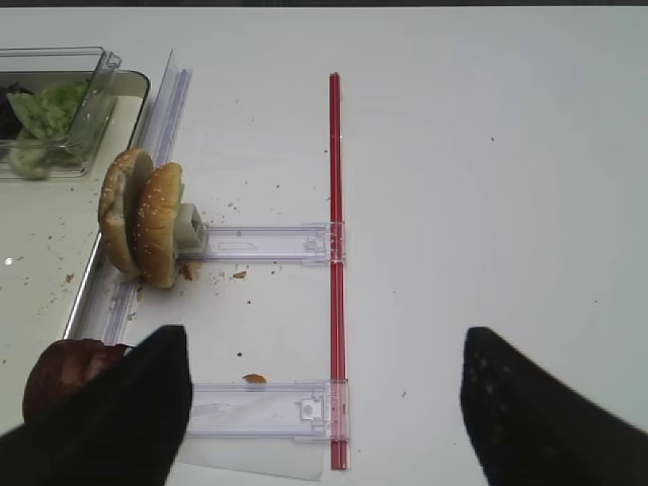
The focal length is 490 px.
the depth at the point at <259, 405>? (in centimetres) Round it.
33 cm.
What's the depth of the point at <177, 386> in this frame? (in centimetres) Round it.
11 cm.
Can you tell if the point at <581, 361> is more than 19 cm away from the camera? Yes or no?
Yes.
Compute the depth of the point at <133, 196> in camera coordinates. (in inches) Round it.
13 in.
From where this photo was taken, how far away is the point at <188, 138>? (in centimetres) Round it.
49 cm.
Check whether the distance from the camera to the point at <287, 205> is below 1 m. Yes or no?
Yes.
